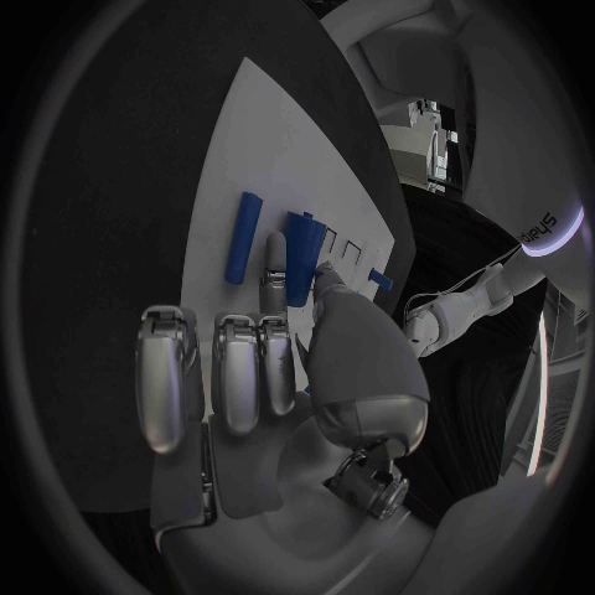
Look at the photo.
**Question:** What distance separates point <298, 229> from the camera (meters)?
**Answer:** About 0.119 meters.

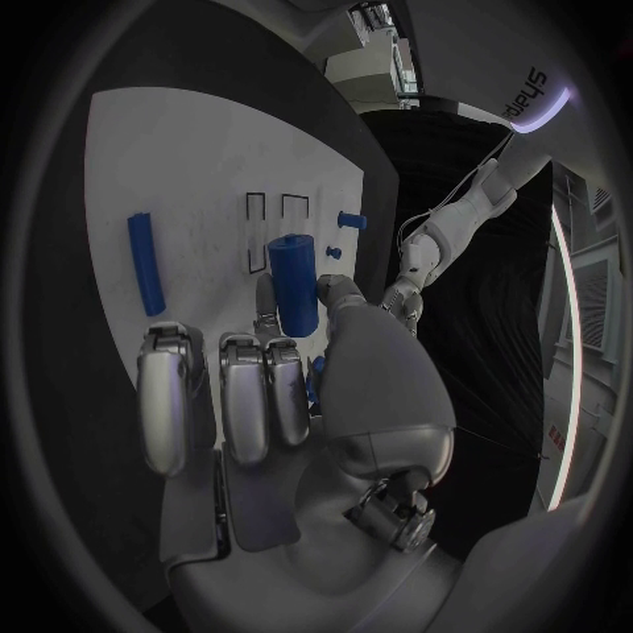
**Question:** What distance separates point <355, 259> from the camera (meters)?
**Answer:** About 0.358 meters.

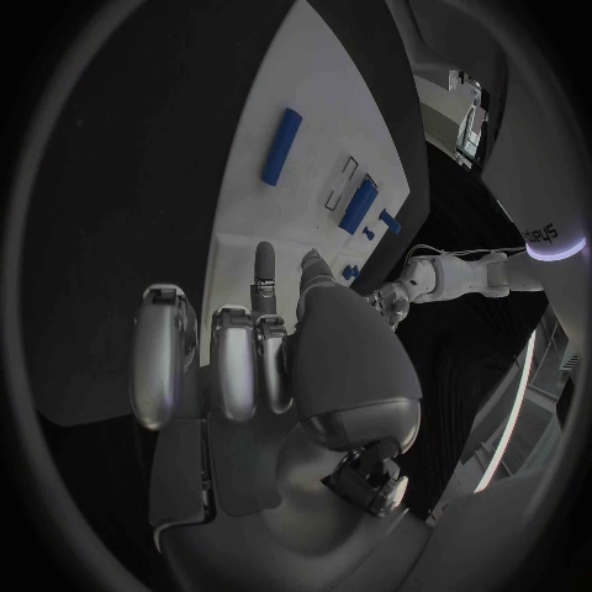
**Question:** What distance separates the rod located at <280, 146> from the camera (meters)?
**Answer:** About 0.106 meters.

